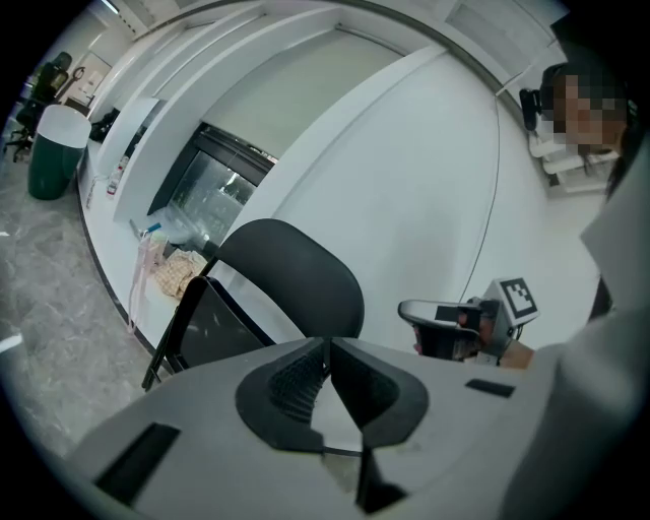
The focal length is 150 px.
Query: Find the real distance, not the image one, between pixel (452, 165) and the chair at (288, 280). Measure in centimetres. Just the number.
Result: 72.2
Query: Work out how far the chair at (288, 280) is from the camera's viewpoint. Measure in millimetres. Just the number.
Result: 364
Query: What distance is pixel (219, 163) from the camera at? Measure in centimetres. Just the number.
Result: 72.3
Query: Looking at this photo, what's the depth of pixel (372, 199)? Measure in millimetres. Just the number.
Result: 451
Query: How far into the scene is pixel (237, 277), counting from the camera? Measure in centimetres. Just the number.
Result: 45.6
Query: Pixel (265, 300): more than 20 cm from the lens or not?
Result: yes
